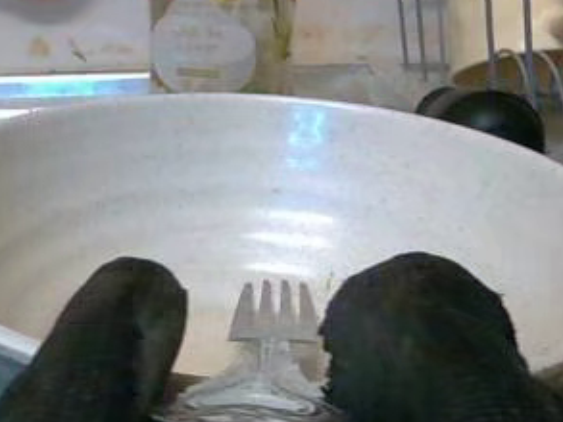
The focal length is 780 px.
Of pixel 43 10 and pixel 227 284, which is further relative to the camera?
pixel 43 10

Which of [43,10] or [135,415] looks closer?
[135,415]

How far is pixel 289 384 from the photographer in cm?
9.5

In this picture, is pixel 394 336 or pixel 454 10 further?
pixel 454 10

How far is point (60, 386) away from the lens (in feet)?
0.223

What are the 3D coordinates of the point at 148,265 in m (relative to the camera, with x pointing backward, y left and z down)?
(-0.098, 0.017, 0.007)

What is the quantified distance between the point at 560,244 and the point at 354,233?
6.5cm

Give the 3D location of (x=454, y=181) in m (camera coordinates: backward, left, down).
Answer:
(-0.221, -0.047, -0.008)

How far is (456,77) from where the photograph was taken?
462 millimetres

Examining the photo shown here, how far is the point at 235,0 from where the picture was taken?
1.307 ft

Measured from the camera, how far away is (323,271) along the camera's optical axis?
23.4 cm

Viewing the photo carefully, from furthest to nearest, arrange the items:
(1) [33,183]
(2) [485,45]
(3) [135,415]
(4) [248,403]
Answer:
(2) [485,45], (1) [33,183], (4) [248,403], (3) [135,415]

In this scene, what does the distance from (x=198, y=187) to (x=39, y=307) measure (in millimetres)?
68

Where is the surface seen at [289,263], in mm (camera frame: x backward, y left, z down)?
(-237, -2, 16)

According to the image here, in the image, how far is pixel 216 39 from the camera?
1.332ft

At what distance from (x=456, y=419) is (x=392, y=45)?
0.498m

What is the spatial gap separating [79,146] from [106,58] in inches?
12.62

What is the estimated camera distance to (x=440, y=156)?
0.225 m

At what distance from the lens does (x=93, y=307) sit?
3.33 inches

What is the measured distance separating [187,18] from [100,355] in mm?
355

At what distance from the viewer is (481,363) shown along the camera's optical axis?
0.236 feet

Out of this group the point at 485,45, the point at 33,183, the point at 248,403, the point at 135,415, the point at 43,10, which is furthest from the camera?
the point at 43,10

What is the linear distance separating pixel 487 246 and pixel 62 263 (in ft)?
0.378
